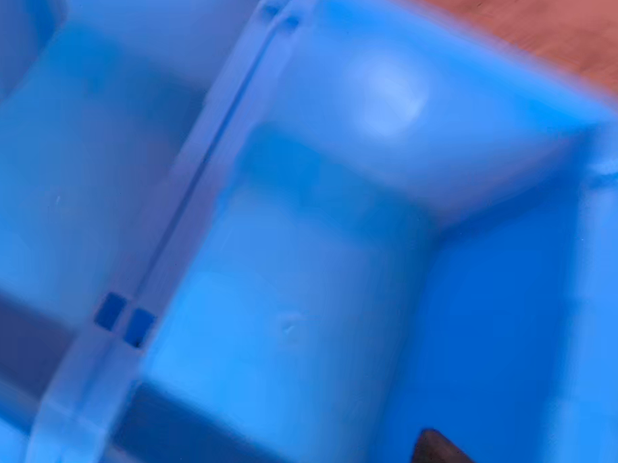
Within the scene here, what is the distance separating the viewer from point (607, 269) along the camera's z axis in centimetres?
21.2

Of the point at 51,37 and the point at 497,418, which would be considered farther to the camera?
the point at 51,37

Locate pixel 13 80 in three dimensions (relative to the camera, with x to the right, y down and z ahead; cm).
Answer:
(-18.6, -9.0, 24.9)

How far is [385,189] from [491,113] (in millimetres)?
91

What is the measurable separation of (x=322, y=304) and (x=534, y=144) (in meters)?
0.131

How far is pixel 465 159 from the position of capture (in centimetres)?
27.6

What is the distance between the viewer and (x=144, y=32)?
0.880 ft

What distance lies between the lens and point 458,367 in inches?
9.70

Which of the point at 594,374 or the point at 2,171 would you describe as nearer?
the point at 594,374

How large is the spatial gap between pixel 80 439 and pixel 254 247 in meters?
0.161

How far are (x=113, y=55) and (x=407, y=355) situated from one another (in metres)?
0.255

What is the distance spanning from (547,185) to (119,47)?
0.255 metres

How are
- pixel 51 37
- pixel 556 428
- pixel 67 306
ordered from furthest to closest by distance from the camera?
pixel 51 37
pixel 67 306
pixel 556 428

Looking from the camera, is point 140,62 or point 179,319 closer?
point 179,319

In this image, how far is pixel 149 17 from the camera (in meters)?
0.254

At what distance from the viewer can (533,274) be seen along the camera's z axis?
0.230 m

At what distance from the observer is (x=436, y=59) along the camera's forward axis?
0.227 metres

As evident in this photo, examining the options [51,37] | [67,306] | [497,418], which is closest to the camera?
[497,418]

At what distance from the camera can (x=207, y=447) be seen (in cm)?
24.3

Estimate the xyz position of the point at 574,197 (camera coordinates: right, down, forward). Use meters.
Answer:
(0.106, -0.015, 0.229)

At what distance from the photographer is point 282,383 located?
26.6 cm

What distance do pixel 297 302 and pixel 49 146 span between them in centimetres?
17.8

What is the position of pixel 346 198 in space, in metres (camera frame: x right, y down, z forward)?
(0.020, -0.021, 0.311)
